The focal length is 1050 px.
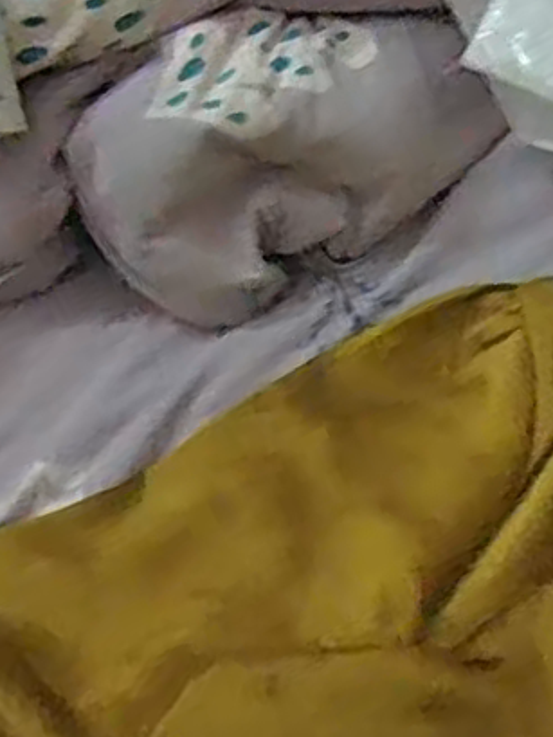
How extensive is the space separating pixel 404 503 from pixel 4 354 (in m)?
0.23

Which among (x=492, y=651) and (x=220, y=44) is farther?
(x=220, y=44)

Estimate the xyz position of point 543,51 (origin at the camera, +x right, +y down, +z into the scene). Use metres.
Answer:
(0.152, -0.180, 0.576)

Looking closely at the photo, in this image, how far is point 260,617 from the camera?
1.615ft

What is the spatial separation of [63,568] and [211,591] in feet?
0.24

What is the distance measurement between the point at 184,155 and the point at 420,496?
0.21 metres

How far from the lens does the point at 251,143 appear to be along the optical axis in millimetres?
537

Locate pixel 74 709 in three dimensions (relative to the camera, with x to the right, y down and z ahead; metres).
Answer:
(-0.087, 0.147, 0.476)

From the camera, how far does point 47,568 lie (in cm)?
51.6

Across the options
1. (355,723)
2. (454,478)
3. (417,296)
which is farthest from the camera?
(417,296)

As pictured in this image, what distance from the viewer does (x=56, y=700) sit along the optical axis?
1.568 feet

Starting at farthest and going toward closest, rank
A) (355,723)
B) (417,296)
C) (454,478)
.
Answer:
(417,296) → (454,478) → (355,723)

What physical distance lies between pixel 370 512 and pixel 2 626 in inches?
6.99

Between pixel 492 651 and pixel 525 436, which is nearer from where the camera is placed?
pixel 492 651

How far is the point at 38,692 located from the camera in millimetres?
480

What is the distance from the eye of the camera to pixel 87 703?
0.48m

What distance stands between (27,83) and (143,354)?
156 mm

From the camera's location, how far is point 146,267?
0.56 meters

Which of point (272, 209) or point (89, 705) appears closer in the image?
point (89, 705)

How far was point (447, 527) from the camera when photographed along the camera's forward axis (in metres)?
0.50

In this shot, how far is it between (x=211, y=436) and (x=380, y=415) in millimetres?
88

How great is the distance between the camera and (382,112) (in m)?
0.58

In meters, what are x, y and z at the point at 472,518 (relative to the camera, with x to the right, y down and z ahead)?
(0.094, 0.071, 0.506)
